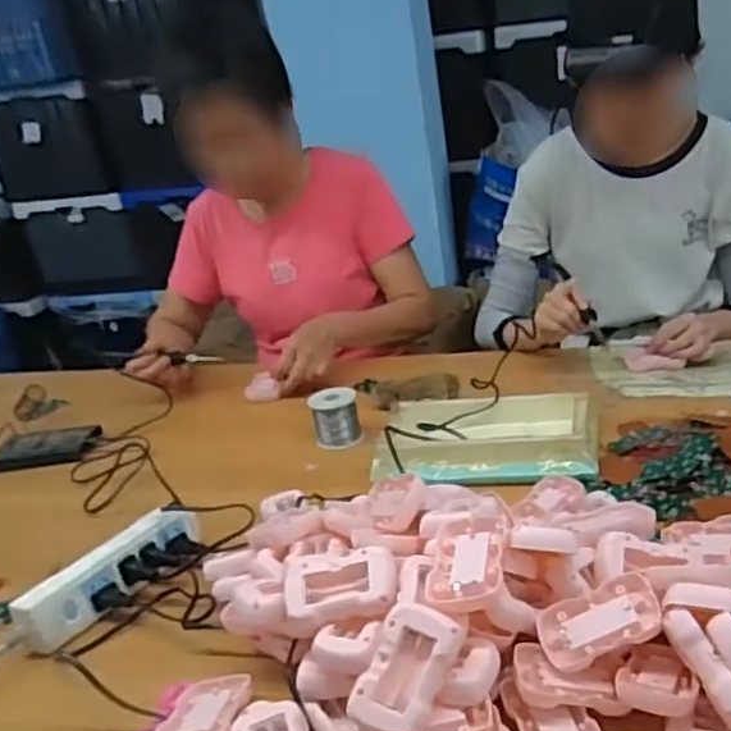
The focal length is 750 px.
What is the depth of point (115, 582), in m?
0.719
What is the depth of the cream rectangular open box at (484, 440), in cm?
91.2
